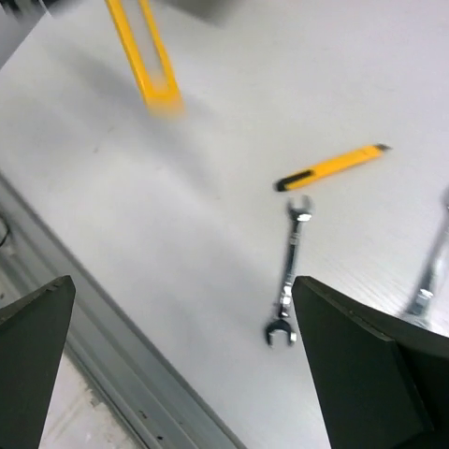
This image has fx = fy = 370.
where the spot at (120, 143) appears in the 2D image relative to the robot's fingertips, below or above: above
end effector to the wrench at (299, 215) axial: 172 millimeters
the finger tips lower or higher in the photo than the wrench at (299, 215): lower
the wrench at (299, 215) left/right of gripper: right
